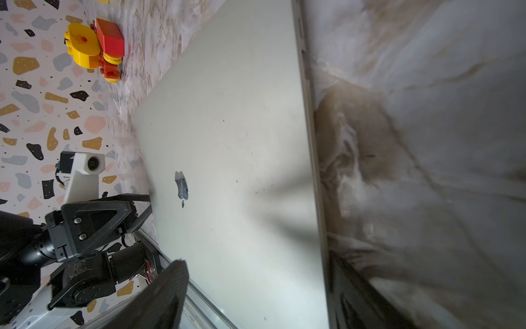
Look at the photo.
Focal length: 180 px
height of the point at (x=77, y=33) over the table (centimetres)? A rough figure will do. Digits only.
6
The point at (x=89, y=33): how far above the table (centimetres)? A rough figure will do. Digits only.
4
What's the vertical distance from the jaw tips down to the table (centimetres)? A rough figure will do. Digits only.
3
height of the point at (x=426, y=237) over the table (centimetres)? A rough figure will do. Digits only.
0
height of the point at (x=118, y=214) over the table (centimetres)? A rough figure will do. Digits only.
6
